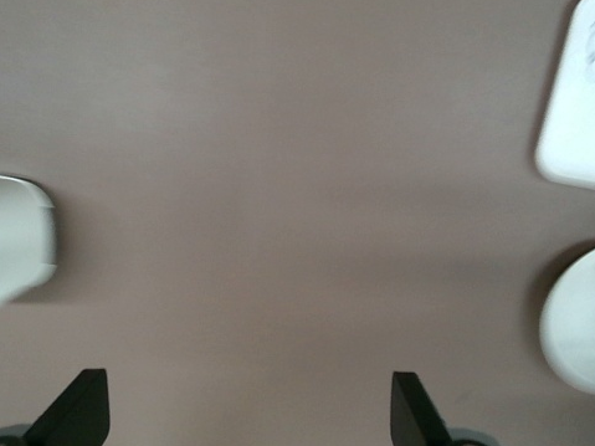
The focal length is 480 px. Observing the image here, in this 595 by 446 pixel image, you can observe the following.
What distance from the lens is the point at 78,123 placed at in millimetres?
551

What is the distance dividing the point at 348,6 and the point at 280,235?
27.5 cm

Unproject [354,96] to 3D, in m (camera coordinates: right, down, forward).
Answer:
(0.066, -0.148, 0.562)

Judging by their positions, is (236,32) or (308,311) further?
(308,311)

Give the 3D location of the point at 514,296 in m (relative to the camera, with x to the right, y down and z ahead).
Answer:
(0.275, 0.093, 0.619)

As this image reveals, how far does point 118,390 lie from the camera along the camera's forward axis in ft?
2.019

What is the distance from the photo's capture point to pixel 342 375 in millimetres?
626

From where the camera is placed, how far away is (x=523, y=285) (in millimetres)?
617

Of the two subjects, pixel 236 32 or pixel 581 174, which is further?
pixel 581 174

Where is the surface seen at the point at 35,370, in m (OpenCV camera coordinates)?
(-0.337, 0.190, 0.605)

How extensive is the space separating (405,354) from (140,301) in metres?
0.343

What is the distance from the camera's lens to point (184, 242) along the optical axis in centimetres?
58.4

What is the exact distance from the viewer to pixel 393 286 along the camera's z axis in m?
0.608

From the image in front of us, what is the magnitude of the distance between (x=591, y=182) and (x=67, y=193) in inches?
24.89

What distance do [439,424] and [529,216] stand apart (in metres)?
0.545

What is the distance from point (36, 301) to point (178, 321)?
0.586ft

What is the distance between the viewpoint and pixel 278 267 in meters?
0.596

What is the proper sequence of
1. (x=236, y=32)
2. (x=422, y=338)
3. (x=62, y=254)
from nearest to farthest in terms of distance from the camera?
1. (x=236, y=32)
2. (x=62, y=254)
3. (x=422, y=338)

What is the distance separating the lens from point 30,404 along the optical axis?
613 mm

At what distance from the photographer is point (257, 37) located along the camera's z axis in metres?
0.544

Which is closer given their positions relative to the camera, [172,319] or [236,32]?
[236,32]

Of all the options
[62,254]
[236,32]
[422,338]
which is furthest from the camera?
[422,338]

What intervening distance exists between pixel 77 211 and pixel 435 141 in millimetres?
437
